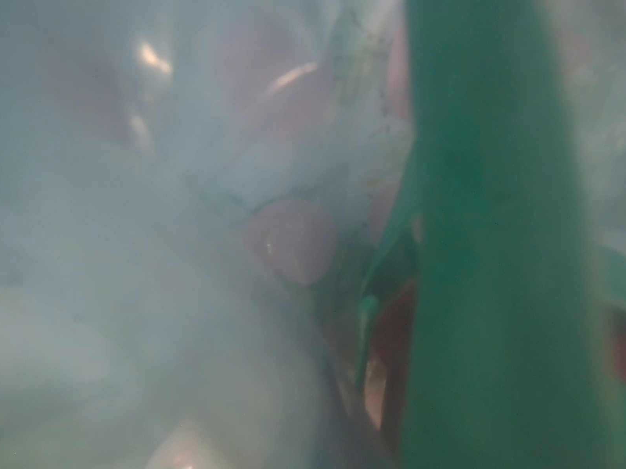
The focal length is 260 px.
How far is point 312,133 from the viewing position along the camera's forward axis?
2.60 inches

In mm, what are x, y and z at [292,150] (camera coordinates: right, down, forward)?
(-5, -20, 67)

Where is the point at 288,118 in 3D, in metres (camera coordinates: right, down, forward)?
(-0.006, -0.027, 0.063)

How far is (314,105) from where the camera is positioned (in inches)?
2.50

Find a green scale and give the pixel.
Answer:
(492,243)

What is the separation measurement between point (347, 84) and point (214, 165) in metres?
0.038

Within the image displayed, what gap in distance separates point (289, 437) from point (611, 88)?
0.140 m

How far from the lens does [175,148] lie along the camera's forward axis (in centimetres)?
6.0

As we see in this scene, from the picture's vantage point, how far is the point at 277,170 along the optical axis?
0.068 metres

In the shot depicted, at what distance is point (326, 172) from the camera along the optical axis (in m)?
0.071

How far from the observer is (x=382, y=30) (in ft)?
0.199

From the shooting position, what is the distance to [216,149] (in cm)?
6.2

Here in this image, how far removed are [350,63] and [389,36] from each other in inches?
0.44

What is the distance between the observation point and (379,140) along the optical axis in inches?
2.78

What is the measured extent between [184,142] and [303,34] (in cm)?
3.5
